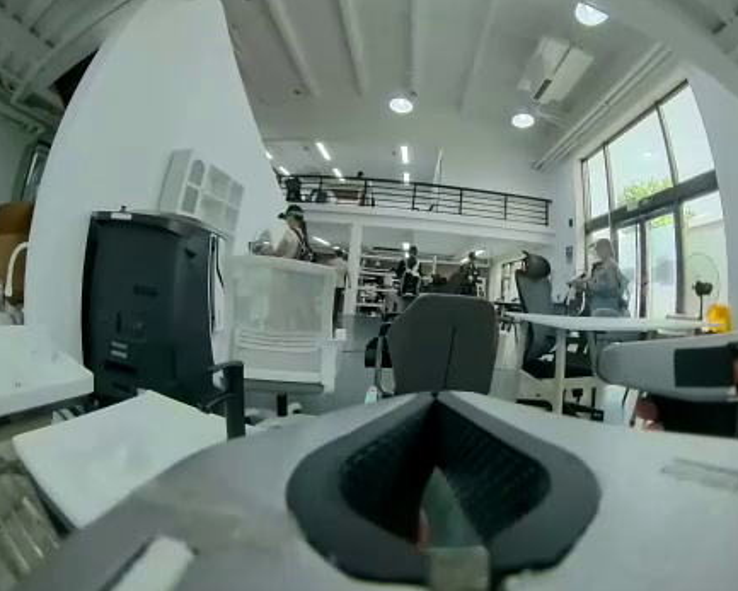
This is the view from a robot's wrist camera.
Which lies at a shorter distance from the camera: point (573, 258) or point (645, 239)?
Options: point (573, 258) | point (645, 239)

point (645, 239)

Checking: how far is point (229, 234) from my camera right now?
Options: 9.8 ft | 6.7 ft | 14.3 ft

9.8 ft

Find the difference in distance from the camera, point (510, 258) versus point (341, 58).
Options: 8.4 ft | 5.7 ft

5.7 ft

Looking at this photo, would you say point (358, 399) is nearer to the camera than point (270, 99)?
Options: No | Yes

Yes

